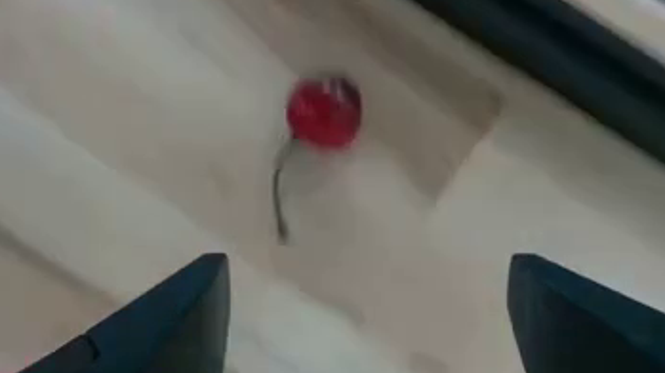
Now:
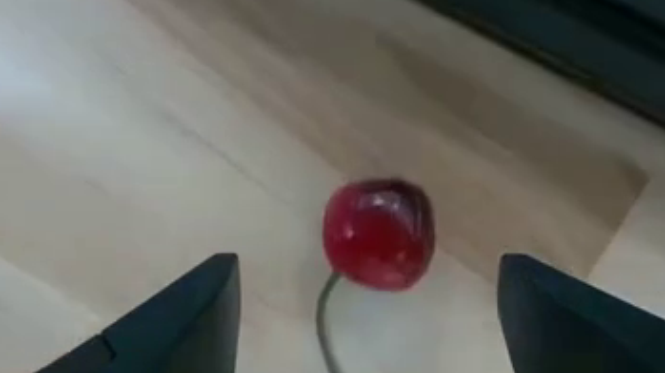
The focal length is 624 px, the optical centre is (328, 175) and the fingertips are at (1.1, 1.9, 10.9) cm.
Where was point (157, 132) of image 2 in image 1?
[173, 37]
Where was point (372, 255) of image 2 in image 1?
[320, 119]
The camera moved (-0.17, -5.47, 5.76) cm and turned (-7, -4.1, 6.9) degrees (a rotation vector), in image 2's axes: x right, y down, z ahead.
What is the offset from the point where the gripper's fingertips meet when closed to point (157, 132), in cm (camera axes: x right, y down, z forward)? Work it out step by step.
Same point in image 1: (173, 37)
Lens distortion: small
Without the rotation = (173, 37) rotated by (7, 4.1, -6.9) degrees = (195, -25)
Disparity in y = -25 - 132 = -157 px
Pixels from centre = -25 - 175 = -200 px
Depth = (focal length * move down - pixels from centre * move ahead) / disparity = (624 * (-5.47) - (-200) * 5.76) / (-157) = (-3413.28 - (-1152)) / (-157) = -2261.28 / (-157) = 14.4 cm
Right of the camera = (x - centre x) * depth / focal length = (157 - 328) * 14.4 / 624 = -3.9 cm
Down from the camera = (y - centre y) * depth / focal length = (132 - 175) * 14.4 / 624 = -1.0 cm
Offset = (right, down, depth) - fingertips = (-3.9, -1.0, 14.4) - (1.1, 1.9, 10.9) = (-5.0, -2.9, 3.5) cm
Between the fingers? no
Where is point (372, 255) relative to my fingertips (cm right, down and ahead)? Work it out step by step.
Same point in image 1: (320, 119)
Lens distortion: small
Without the rotation = (320, 119) rotated by (7, 4.1, -6.9) degrees = (353, 40)
Disparity in y = 40 - 255 = -215 px
Pixels from centre = 40 - 175 = -135 px
Depth = (focal length * move down - pixels from centre * move ahead) / disparity = (624 * (-5.47) - (-135) * 5.76) / (-215) = (-3413.28 - (-777.6)) / (-215) = -2635.68 / (-215) = 12.3 cm
Right of the camera = (x - centre x) * depth / focal length = (372 - 328) * 12.3 / 624 = 0.9 cm
Down from the camera = (y - centre y) * depth / focal length = (255 - 175) * 12.3 / 624 = 1.6 cm
Offset = (right, down, depth) - fingertips = (0.9, 1.6, 12.3) - (1.1, 1.9, 10.9) = (-0.2, -0.3, 1.4) cm
Between the fingers? maybe
